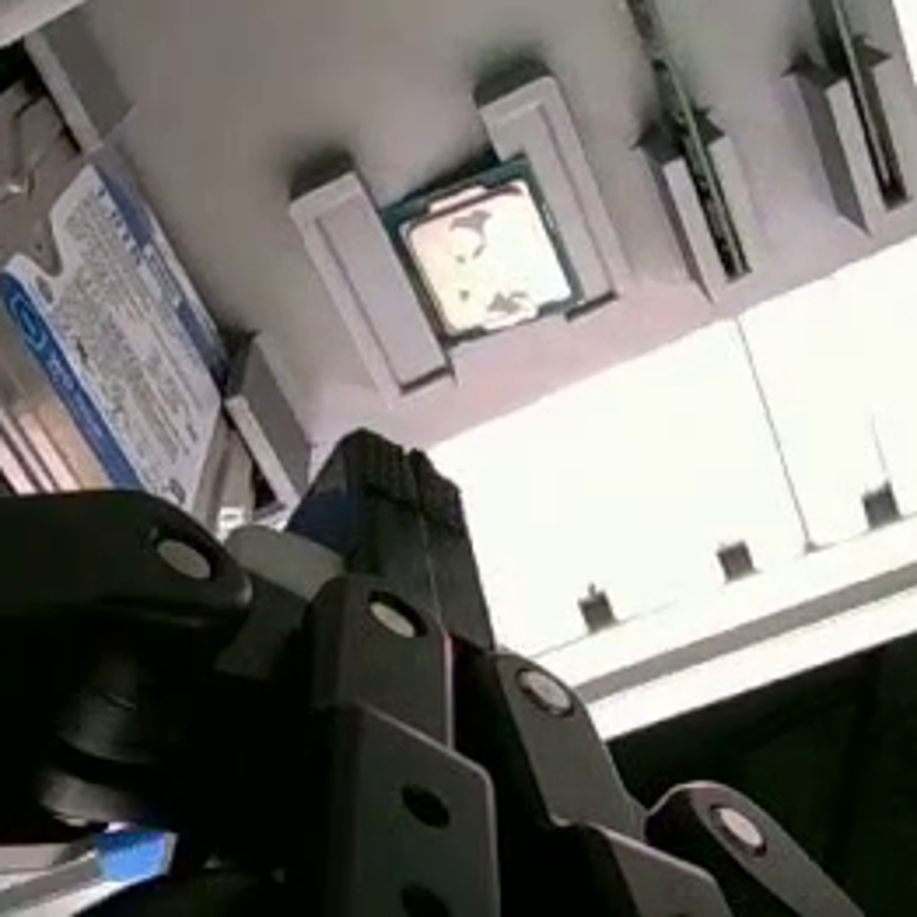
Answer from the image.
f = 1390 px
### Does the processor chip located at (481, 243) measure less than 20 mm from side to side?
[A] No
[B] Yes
A

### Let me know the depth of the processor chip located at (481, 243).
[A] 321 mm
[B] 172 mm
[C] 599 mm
A

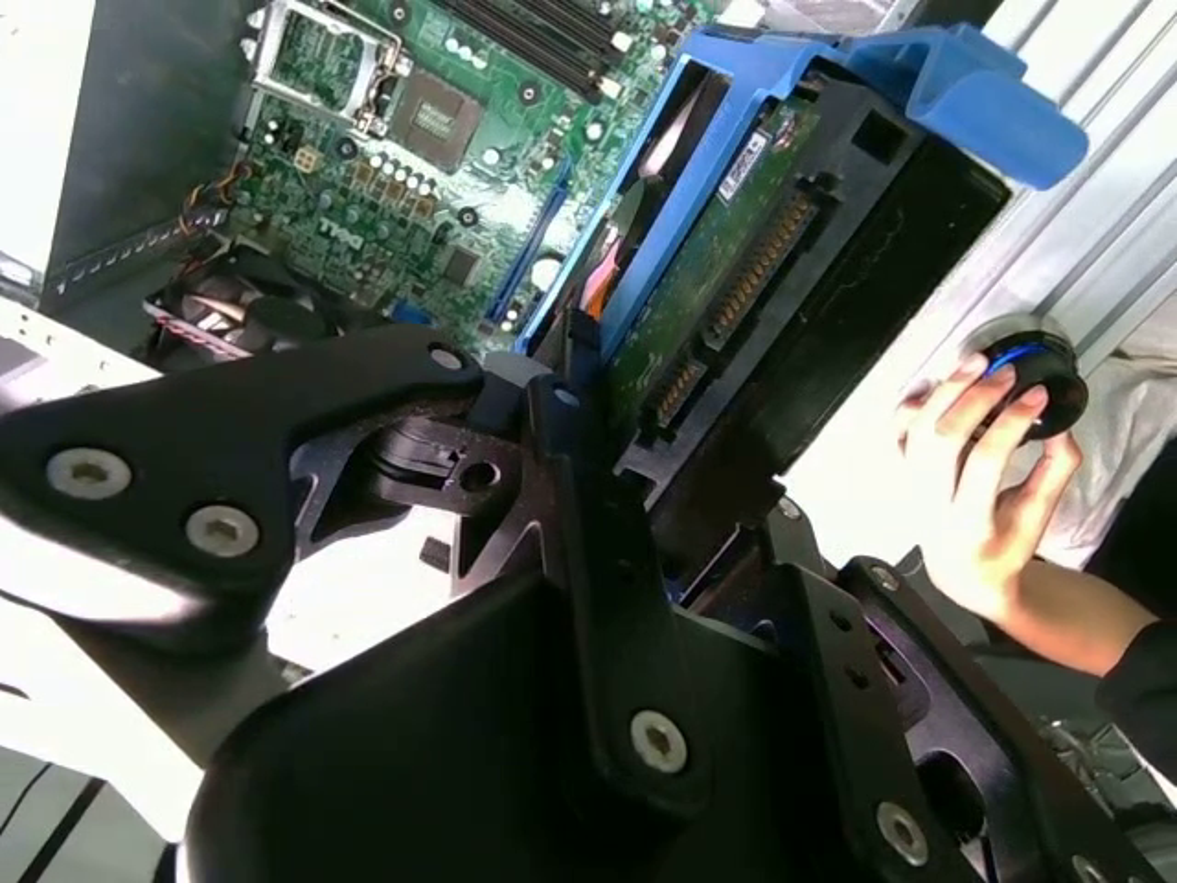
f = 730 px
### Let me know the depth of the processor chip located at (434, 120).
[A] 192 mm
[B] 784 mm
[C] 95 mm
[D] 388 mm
D

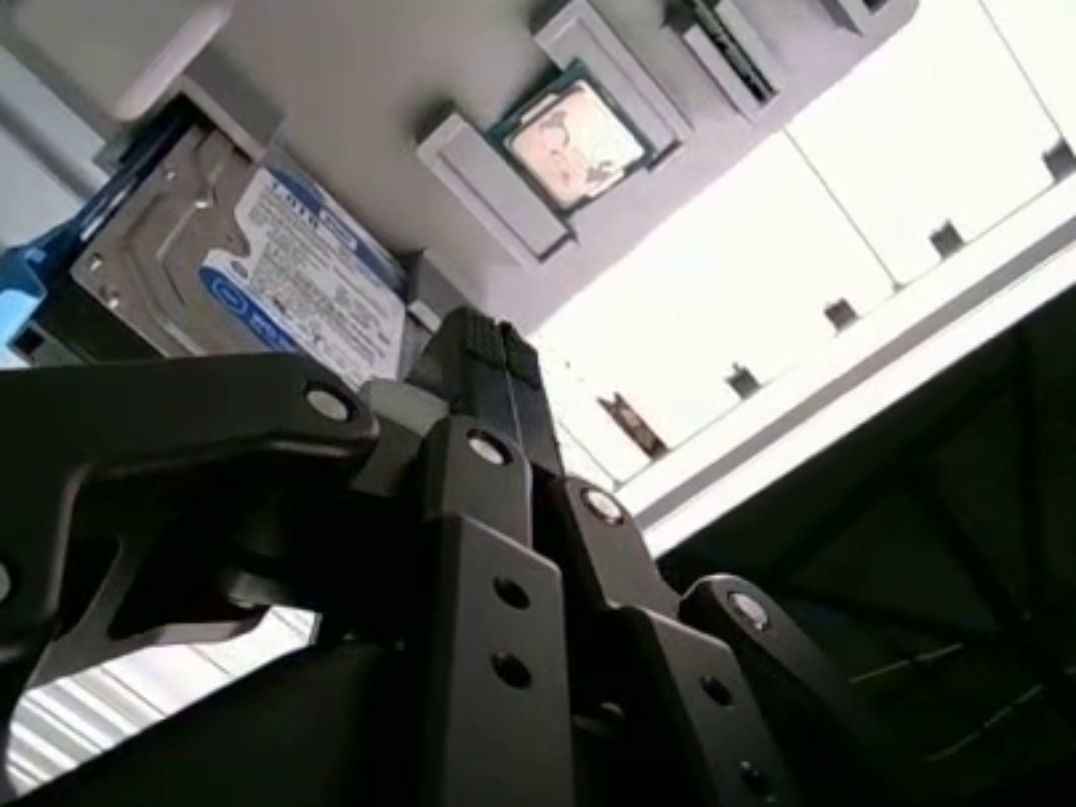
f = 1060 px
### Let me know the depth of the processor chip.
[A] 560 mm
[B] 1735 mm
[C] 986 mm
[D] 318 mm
D

